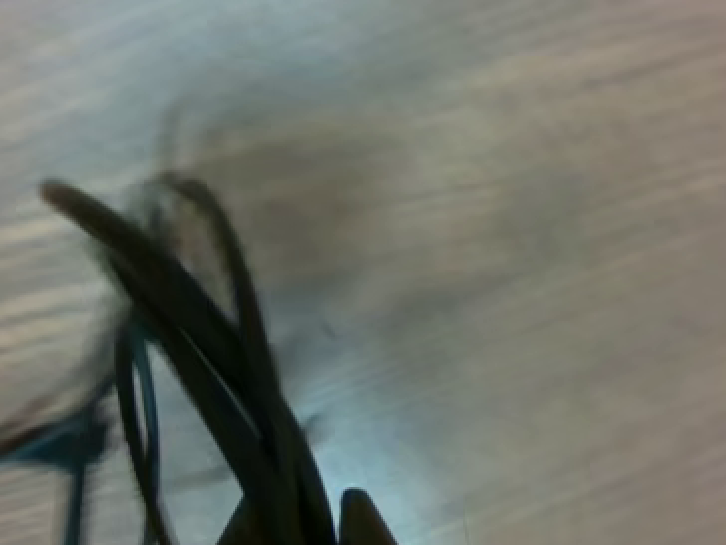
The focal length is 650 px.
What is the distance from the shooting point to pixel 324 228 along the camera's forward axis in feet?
0.740

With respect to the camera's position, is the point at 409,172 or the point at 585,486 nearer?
the point at 409,172

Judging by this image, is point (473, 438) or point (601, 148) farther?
point (473, 438)

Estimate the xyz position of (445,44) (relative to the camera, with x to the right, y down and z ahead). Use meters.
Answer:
(0.027, -0.075, 0.216)

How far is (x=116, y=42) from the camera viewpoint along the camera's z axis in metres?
0.201

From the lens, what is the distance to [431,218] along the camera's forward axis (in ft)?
0.756

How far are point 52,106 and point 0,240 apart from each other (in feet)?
0.159

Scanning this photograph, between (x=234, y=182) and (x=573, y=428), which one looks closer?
(x=234, y=182)

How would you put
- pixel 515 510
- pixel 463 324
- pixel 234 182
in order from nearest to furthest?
pixel 234 182, pixel 463 324, pixel 515 510

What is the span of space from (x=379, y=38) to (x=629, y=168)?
100 mm

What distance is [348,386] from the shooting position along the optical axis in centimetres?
24.2

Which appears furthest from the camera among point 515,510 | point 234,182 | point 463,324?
point 515,510

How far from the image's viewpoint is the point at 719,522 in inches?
11.15

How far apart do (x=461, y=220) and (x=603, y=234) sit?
5.4 cm

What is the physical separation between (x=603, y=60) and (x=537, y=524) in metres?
0.182

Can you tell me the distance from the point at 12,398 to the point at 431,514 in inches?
6.57

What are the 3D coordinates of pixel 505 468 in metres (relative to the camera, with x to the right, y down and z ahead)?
(0.057, 0.079, 0.261)

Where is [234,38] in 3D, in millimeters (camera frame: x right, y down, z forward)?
(-41, -75, 206)

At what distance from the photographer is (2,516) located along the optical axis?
9.29 inches

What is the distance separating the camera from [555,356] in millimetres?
251

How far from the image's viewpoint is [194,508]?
0.246 metres

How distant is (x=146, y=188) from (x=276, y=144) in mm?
46

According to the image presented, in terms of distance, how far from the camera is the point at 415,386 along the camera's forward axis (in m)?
0.246
